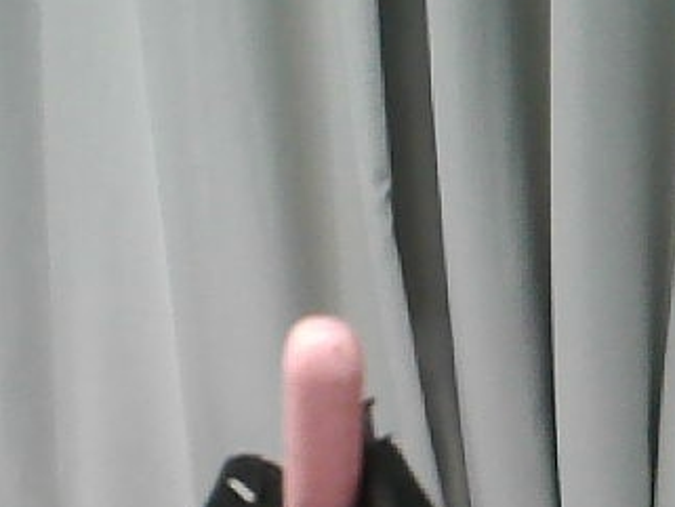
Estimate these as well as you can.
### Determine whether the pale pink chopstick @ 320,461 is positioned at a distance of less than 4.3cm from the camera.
no

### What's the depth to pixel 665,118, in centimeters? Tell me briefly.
Looks like 57.0cm.

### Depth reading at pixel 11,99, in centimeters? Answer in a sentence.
I'd say 73.3cm.

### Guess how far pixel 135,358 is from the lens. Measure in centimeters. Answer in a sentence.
It's roughly 75.1cm from the lens.

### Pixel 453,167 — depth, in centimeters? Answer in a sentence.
Pixel 453,167 sits about 59.9cm away.

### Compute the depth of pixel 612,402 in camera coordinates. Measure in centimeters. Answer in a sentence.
It's roughly 61.0cm from the lens.

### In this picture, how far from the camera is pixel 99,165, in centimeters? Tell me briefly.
Roughly 71.9cm from the viewpoint.

